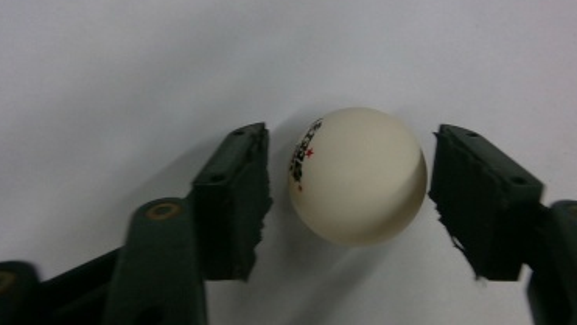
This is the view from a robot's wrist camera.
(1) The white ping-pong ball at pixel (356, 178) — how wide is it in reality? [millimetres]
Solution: About 33 millimetres, judging by the image.
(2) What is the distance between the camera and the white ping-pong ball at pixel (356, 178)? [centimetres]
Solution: 8.7 centimetres from the camera.
